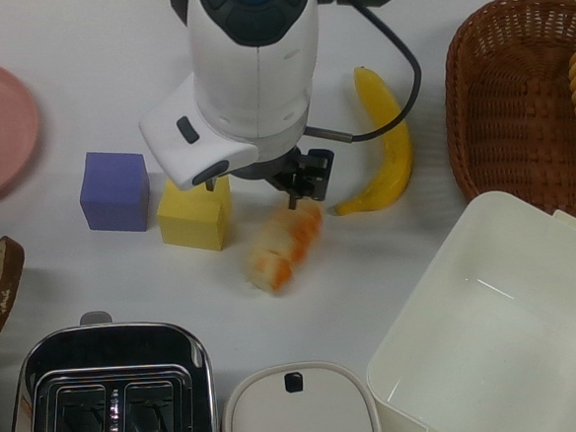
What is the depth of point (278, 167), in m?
0.729
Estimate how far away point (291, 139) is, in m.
0.671
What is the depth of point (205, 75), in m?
0.572
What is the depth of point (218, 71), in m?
0.556
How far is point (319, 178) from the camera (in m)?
0.765
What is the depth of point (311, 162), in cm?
76.5
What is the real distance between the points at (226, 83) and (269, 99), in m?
0.033
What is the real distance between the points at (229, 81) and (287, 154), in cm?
15.9
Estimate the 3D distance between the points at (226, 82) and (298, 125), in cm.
10.2
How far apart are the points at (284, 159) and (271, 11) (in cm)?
20.7
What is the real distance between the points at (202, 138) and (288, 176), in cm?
16.0
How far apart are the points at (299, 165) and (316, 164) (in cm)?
1.5
